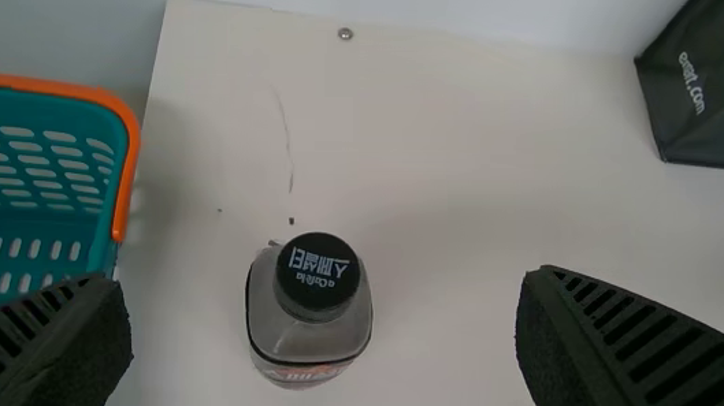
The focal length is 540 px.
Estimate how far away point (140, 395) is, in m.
0.360
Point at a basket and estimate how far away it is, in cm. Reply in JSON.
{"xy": [29, 157], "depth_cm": 46.0}
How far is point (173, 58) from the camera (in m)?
0.475
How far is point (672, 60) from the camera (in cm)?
51.6
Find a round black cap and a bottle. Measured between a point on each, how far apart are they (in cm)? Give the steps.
Round black cap: at (319, 267), depth ≈ 24.2 cm
Bottle: at (307, 294), depth ≈ 23.6 cm
Gap in the image plane ≈ 1.3 cm
Depth gap = 24.2 - 23.6 = 0.6 cm
Total distance = sqrt(gap in the image plane^2 + depth gap^2) = sqrt(1.3^2 + 0.6^2) = 1.4 cm
